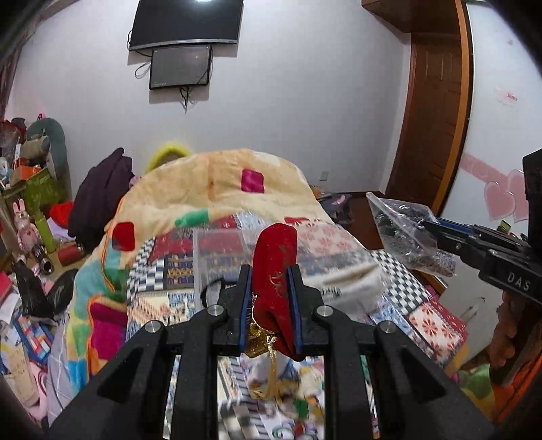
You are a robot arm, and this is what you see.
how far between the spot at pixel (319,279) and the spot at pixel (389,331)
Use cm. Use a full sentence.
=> The 3D distance between the spot at pixel (319,279) and the spot at pixel (389,331) comes to 20.7cm.
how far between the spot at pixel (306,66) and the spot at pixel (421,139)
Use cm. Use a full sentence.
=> The 3D distance between the spot at pixel (306,66) and the spot at pixel (421,139) comes to 130.3cm.
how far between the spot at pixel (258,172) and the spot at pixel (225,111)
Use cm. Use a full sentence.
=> The 3D distance between the spot at pixel (258,172) and the spot at pixel (225,111) comes to 85.0cm.
